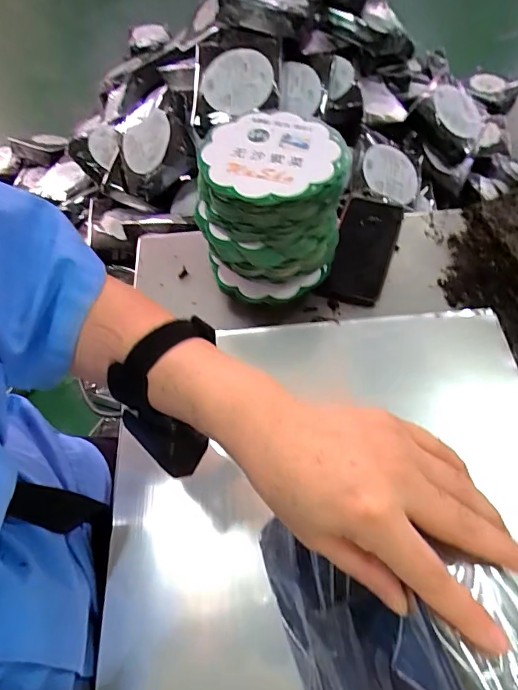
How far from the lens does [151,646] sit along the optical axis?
55.1 centimetres

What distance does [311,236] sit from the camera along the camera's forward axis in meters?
0.440

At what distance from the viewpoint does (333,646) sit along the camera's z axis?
281 mm

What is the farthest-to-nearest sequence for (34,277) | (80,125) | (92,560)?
1. (80,125)
2. (92,560)
3. (34,277)

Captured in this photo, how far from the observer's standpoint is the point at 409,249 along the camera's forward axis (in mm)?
580

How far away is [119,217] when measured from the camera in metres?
1.165

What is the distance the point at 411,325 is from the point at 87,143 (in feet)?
3.301

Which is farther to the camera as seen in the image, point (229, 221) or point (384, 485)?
point (229, 221)

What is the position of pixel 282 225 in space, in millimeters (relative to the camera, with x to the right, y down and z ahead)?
(23, -112, 420)

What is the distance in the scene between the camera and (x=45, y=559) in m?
0.319

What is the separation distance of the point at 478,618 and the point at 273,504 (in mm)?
104

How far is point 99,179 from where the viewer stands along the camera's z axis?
1.119 metres

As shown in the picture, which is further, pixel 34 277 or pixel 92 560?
pixel 92 560

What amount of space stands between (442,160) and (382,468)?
112.2 cm

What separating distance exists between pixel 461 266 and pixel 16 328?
48.7 cm

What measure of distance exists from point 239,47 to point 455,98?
19.65 inches

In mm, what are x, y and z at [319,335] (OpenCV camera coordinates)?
(68, -11, 505)

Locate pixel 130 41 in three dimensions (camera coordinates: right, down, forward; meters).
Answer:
(-0.582, -1.374, 2.018)

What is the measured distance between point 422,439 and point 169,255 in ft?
1.427

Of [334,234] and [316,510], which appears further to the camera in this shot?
[334,234]

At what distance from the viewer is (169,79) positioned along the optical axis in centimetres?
106.7

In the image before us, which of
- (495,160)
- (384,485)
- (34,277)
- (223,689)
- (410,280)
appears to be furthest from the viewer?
(495,160)

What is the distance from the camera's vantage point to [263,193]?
1.315ft
